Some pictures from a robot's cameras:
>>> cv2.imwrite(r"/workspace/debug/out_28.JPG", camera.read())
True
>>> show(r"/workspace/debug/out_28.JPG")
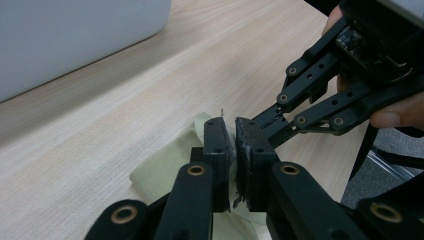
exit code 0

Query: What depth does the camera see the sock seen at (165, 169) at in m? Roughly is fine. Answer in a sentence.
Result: The sock seen at (165, 169) appears at a camera distance of 0.16 m.
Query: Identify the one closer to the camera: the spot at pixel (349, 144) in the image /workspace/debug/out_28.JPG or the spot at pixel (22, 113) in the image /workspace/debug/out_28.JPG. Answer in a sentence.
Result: Depth-wise, of the spot at pixel (349, 144) in the image /workspace/debug/out_28.JPG and the spot at pixel (22, 113) in the image /workspace/debug/out_28.JPG, the nearer is the spot at pixel (22, 113) in the image /workspace/debug/out_28.JPG.
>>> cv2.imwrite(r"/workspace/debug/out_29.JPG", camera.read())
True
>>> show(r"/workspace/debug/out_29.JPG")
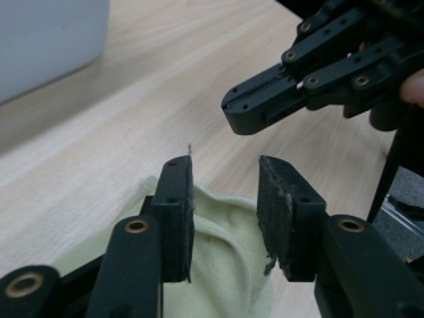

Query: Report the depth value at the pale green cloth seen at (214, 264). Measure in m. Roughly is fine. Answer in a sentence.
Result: The pale green cloth seen at (214, 264) is at a depth of 0.16 m.
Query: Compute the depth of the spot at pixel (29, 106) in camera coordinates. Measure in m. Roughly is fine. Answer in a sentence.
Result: The spot at pixel (29, 106) is at a depth of 0.18 m.
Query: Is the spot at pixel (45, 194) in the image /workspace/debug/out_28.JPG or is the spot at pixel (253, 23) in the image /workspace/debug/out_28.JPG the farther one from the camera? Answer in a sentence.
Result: Of the spot at pixel (45, 194) in the image /workspace/debug/out_28.JPG and the spot at pixel (253, 23) in the image /workspace/debug/out_28.JPG, the one sitting further away is the spot at pixel (253, 23) in the image /workspace/debug/out_28.JPG.
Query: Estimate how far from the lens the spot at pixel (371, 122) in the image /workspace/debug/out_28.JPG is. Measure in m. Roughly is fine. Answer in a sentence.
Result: The distance between the lens and the spot at pixel (371, 122) in the image /workspace/debug/out_28.JPG is 0.14 m.
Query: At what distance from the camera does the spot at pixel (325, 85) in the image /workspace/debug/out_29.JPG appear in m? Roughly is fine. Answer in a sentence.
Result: The range from the camera to the spot at pixel (325, 85) in the image /workspace/debug/out_29.JPG is 0.14 m.
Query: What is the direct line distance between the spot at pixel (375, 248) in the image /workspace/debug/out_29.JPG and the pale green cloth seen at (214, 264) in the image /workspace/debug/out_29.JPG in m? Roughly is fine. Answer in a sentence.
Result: Between the spot at pixel (375, 248) in the image /workspace/debug/out_29.JPG and the pale green cloth seen at (214, 264) in the image /workspace/debug/out_29.JPG, the distance is 0.11 m.
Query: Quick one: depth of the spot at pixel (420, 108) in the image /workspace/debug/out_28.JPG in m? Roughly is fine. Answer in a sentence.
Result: The depth of the spot at pixel (420, 108) in the image /workspace/debug/out_28.JPG is 0.12 m.
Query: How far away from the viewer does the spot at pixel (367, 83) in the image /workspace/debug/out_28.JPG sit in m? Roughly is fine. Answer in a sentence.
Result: The depth of the spot at pixel (367, 83) in the image /workspace/debug/out_28.JPG is 0.13 m.
